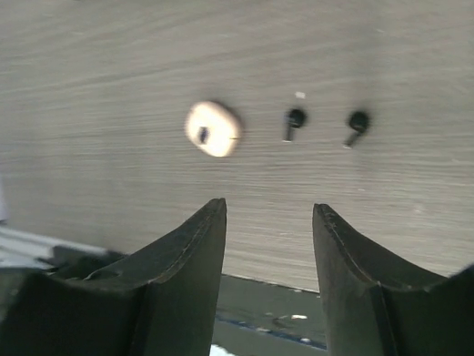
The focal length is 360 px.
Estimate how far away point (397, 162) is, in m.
0.28
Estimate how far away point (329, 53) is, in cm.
28.8
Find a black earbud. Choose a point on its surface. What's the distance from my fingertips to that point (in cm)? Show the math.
Where the fingertips would meet: pixel (267, 213), depth ≈ 14.9 cm
Black earbud: pixel (358, 121), depth ≈ 28.2 cm
Forward = object depth - fingertip depth = 28.2 - 14.9 = 13.3 cm
Right of the fingertips ≈ 7.0 cm
Down from the fingertips ≈ -5.7 cm
Total distance = sqrt(forward^2 + right^2 + down^2) = sqrt(13.3^2 + 7.0^2 + (-5.7)^2) = 16.1 cm
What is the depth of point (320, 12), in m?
0.28
